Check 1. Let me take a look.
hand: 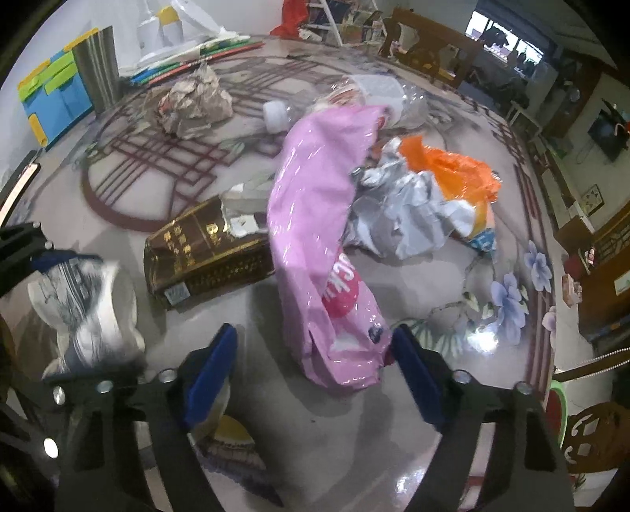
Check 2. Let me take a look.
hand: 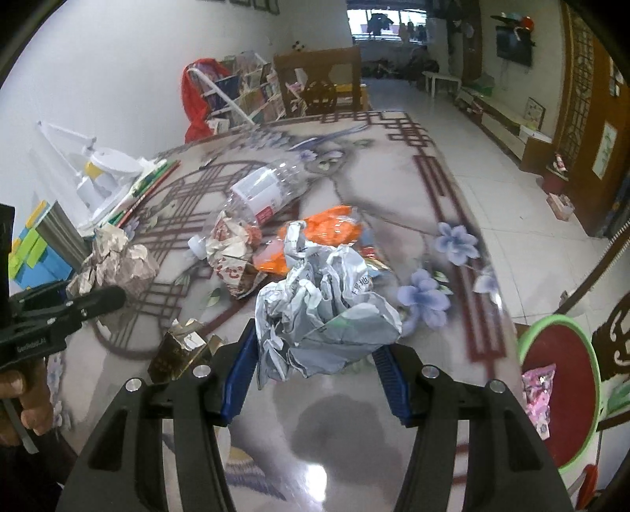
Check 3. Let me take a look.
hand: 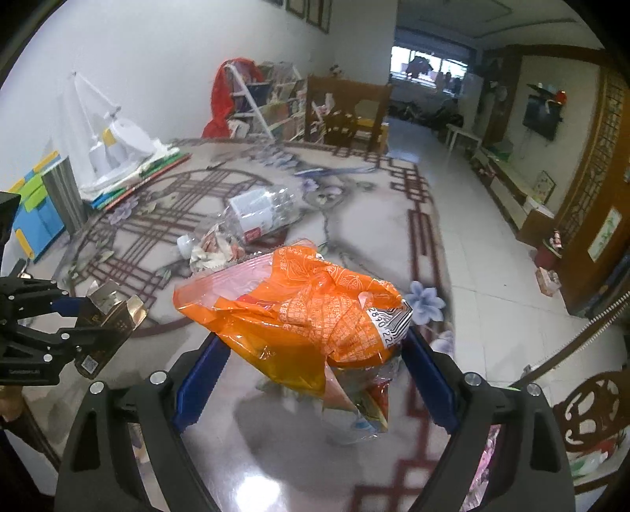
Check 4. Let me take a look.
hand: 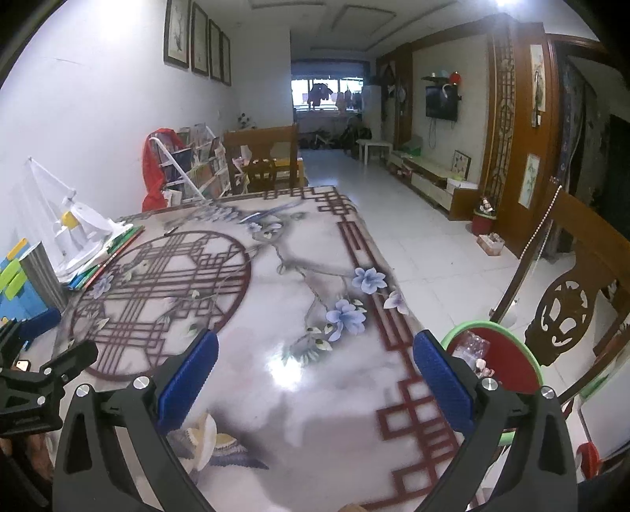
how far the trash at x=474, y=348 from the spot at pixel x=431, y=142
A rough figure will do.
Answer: 135 inches
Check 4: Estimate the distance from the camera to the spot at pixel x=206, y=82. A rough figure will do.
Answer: 65 inches
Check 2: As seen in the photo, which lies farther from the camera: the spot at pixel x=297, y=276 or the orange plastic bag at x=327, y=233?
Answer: the orange plastic bag at x=327, y=233
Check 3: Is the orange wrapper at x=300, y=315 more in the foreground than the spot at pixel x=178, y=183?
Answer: yes
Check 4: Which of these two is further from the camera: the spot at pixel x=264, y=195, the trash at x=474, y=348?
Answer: the spot at pixel x=264, y=195
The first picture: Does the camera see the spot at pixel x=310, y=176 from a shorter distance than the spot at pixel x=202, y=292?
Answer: yes
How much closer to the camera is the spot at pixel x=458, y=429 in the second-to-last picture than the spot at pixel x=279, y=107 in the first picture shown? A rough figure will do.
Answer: 5 inches
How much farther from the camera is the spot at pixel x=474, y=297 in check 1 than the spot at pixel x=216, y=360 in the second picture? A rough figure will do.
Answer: 3 inches
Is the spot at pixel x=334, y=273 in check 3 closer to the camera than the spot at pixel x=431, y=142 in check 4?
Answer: yes
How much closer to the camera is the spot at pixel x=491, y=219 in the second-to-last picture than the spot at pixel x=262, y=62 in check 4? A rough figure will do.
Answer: 25 inches
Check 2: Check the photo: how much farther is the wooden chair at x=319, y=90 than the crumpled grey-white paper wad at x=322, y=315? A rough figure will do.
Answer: 33 inches
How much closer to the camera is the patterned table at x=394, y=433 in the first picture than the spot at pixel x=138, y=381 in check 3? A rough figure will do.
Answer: 3 inches
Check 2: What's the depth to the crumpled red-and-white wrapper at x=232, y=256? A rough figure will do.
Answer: 8 inches
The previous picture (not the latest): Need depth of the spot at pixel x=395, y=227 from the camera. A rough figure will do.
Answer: 15 inches
